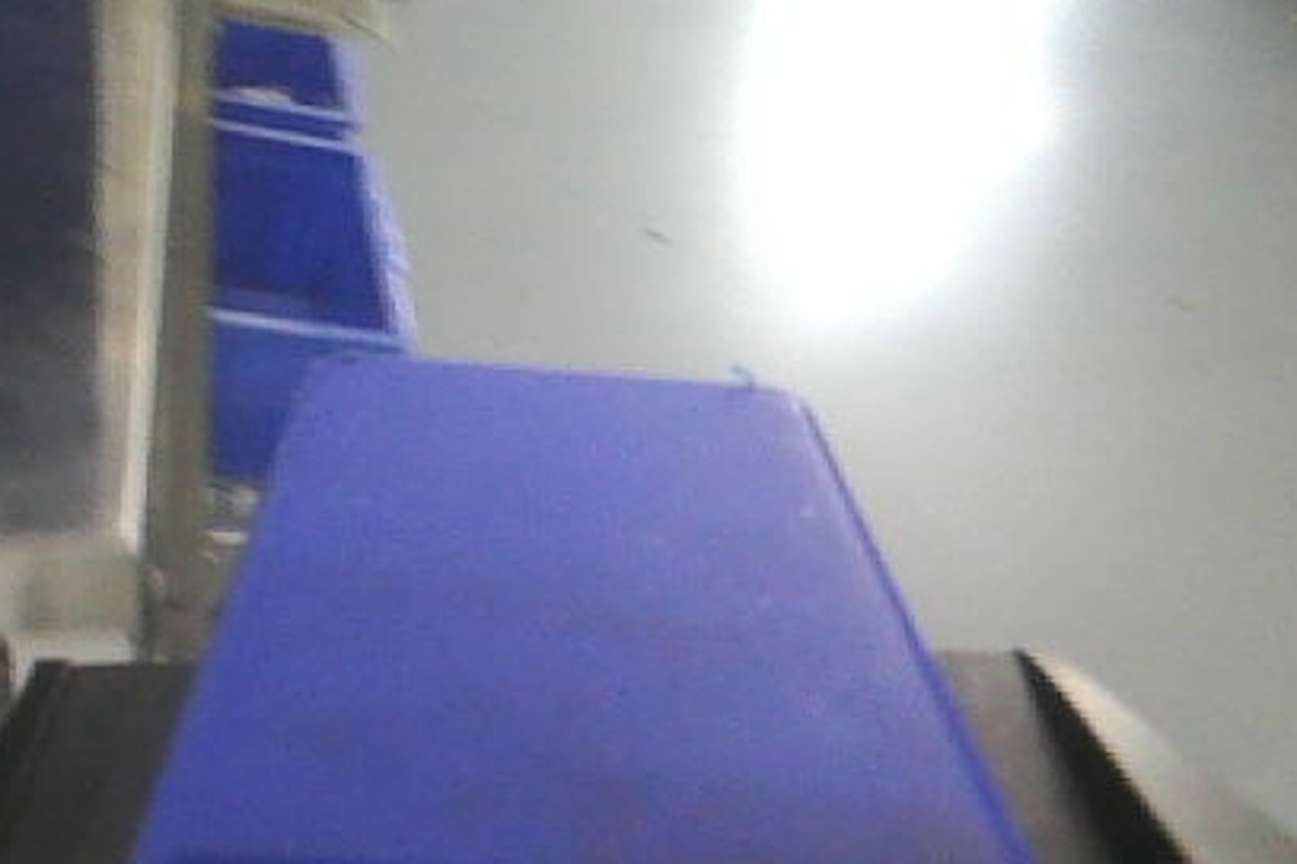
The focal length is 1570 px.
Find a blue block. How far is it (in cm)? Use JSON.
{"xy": [578, 830], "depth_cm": 7.1}
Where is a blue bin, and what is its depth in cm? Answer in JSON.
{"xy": [307, 288], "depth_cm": 156.4}
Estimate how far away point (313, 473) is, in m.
0.103
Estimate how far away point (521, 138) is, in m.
2.475
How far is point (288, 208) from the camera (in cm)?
156.8
